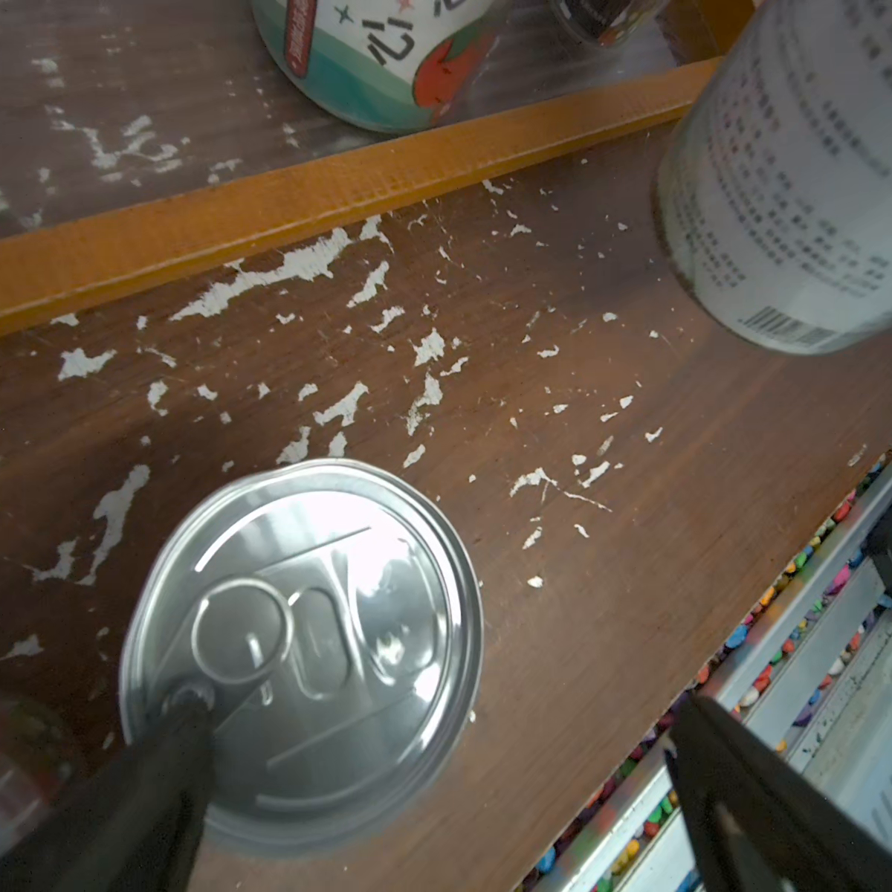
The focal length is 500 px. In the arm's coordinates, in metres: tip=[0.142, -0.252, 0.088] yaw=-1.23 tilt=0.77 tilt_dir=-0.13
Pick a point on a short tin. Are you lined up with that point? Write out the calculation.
Short tin: at (304, 656)
Spot straight below the gripper: (407, 700)
Gap right in the image: about -0.023 m
Gap up in the image: about 0.010 m
Image right, in the arm's axes = (cos(yaw), sin(yaw)) = (cos(-1.23), sin(-1.23)) = (0.334, -0.942)
Image up, in the arm's axes = (-sin(yaw), cos(yaw)) = (0.942, 0.334)
Move = gap right * image right + gap up * image up = -0.023 * (0.334, -0.942) + 0.010 * (0.942, 0.334) = (0.002, 0.025) m
Target = tip + move = (0.142, -0.252) + (0.002, 0.025) = (0.144, -0.227) m
Length of the move = sqrt(0.002^2 + 0.025^2) = 0.025 m
Lined up (within 0.02 m)? 0.025 >= 0.02, so no
